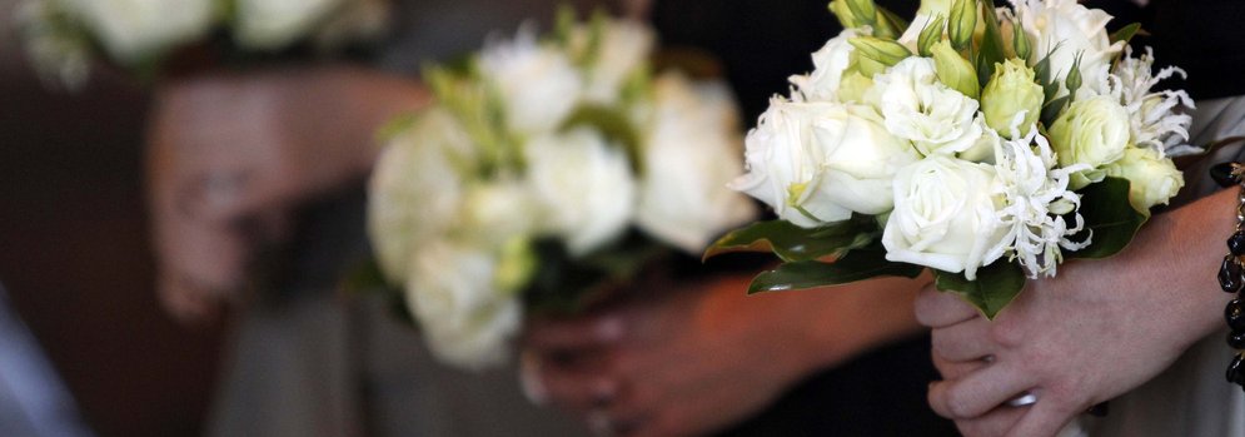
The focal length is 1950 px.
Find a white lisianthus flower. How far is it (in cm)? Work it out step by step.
Position in the image: (821, 160)
Edges: (746, 160), (919, 158)
Size in pixels = √((919 - 746)² + (160 - 158)²) = 173 px
Physical size ≈ 6.9 cm
Depth = focal length · physical size / size in pixels = 1950 · 6.9 / 173 = 77.8 cm
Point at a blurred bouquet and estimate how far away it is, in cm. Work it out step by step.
Position in the image: (548, 182)
Edges: (383, 272), (725, 88)
Size in pixels = √((725 - 383)² + (272 - 88)²) = 388 px
Physical size ≈ 25.0 cm
Depth = focal length · physical size / size in pixels = 1950 · 25.0 / 388 = 125.6 cm
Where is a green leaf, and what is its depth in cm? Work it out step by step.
Position in the image: (798, 239)
Edges: (705, 251), (876, 234)
Size in pixels = √((876 - 705)² + (251 - 234)²) = 172 px
Physical size ≈ 7.2 cm
Depth = focal length · physical size / size in pixels = 1950 · 7.2 / 172 = 81.6 cm
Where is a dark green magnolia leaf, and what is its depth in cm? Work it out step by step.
Position in the image: (832, 272)
Edges: (752, 282), (922, 267)
Size in pixels = √((922 - 752)² + (282 - 267)²) = 171 px
Physical size ≈ 7.0 cm
Depth = focal length · physical size / size in pixels = 1950 · 7.0 / 171 = 79.8 cm
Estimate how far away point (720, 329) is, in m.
1.301
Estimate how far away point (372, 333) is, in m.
1.746
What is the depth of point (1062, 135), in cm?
77.4
